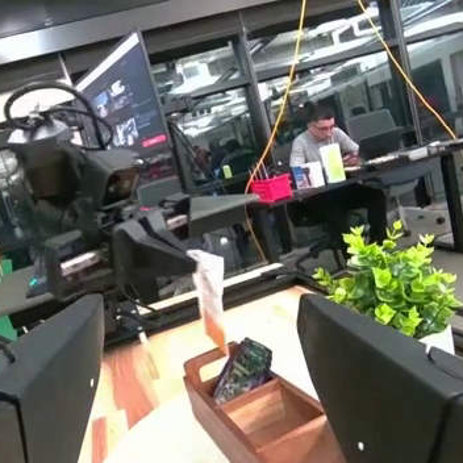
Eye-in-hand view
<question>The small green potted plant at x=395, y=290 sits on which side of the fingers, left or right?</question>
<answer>Looks like right.</answer>
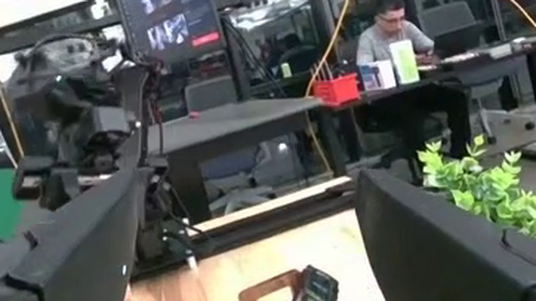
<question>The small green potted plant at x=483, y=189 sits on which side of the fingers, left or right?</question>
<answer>Looks like right.</answer>
